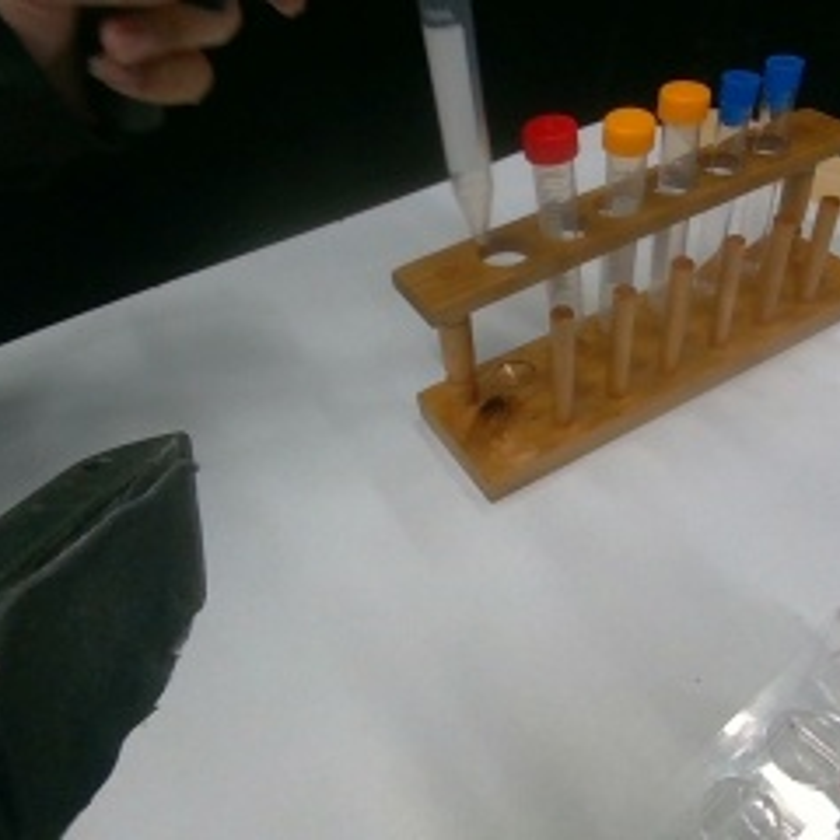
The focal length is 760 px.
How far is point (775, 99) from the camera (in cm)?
34.4
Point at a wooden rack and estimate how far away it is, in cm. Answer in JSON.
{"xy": [523, 411], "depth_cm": 34.6}
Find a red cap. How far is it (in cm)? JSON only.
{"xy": [551, 148], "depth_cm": 28.3}
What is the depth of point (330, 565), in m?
0.31
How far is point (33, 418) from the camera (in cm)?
39.1
